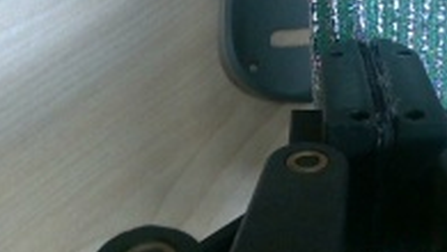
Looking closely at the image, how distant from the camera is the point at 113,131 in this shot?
229 millimetres

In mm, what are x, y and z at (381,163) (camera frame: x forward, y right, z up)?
(80, 26, -6)

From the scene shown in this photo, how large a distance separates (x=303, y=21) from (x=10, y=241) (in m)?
0.15

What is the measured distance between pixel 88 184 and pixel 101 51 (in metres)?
0.06

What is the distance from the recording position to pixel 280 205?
66mm

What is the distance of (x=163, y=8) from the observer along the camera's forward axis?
0.23m

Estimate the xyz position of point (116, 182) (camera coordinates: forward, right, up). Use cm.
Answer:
(23.1, -4.5, -2.3)

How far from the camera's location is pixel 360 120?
8.4cm

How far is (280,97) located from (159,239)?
167mm

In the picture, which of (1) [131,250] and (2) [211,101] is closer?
(1) [131,250]

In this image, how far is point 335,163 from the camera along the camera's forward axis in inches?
2.88

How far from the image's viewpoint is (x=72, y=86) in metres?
0.23

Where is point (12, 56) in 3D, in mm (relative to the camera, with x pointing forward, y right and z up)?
(225, -86, 30)

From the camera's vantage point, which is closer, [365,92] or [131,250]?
[131,250]

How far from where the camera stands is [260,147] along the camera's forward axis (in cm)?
23.3

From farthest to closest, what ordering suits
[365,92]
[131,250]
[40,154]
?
[40,154] > [365,92] > [131,250]

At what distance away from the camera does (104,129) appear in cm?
22.9

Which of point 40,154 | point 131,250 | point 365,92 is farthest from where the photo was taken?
point 40,154

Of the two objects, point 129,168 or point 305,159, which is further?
point 129,168

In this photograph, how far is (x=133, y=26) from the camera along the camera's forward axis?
22.7 cm

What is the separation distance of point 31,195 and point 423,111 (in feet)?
0.61

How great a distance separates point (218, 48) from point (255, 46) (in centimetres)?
1.7

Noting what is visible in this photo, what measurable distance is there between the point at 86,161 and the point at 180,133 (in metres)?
0.04
